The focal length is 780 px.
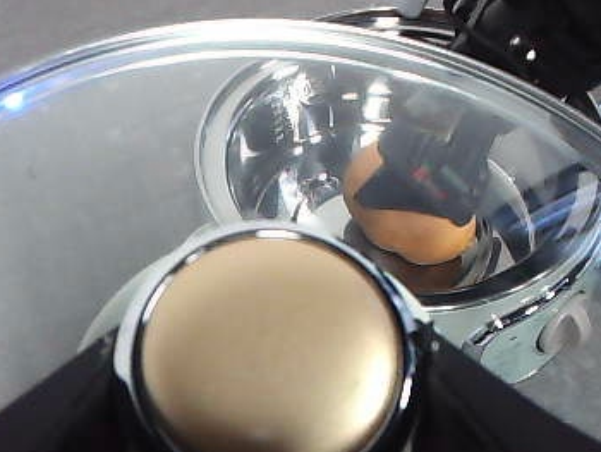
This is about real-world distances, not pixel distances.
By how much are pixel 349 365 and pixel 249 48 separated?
0.375ft

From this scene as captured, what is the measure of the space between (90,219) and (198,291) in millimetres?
439

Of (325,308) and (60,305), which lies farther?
(60,305)

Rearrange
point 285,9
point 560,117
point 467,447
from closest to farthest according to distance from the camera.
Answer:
point 467,447
point 560,117
point 285,9

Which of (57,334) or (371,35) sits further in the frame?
(57,334)

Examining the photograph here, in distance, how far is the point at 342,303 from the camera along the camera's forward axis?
10.7 centimetres

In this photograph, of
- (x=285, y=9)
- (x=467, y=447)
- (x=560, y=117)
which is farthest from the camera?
(x=285, y=9)

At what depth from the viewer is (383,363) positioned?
0.104 meters

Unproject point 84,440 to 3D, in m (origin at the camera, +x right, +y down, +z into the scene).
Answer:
(-0.028, 0.028, 0.101)

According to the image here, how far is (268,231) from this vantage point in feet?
0.371

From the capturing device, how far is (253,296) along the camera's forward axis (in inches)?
4.21

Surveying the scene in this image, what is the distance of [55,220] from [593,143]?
41.5 centimetres

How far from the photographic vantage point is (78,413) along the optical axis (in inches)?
3.87

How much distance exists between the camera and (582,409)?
494mm

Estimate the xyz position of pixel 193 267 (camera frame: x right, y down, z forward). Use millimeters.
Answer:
(-15, 6, 109)

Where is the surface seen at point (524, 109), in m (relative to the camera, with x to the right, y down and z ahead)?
(0.054, -0.029, 0.191)

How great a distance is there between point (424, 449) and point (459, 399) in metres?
0.017

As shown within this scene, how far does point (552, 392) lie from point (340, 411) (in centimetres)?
43.6

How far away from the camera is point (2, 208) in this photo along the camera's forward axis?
518 millimetres

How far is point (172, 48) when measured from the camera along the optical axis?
19.2cm

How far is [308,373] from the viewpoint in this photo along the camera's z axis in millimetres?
102

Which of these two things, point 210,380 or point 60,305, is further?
point 60,305

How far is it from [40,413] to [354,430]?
39 mm
